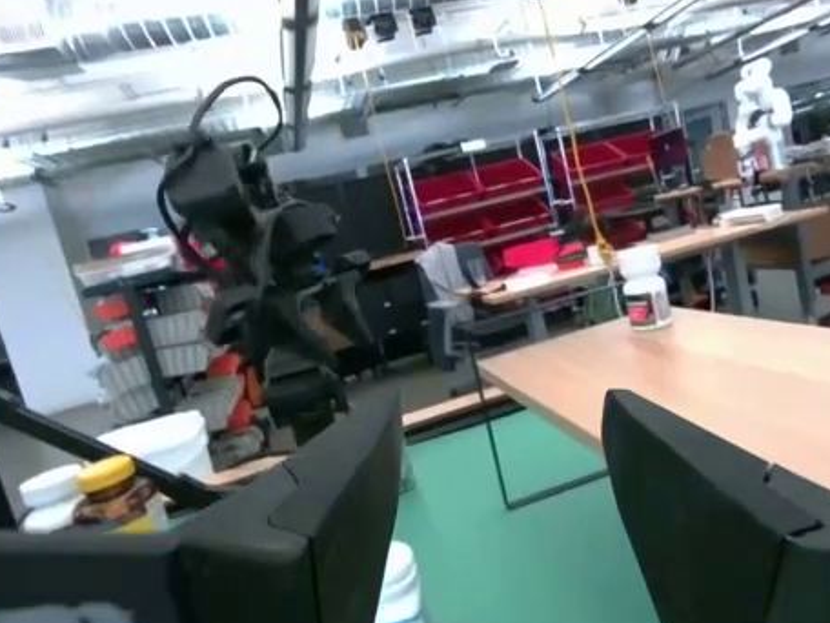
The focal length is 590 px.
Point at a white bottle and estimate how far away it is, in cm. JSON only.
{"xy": [51, 496], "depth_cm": 53.3}
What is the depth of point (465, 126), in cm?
467.8
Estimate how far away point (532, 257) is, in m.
2.882
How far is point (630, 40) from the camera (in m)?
4.476
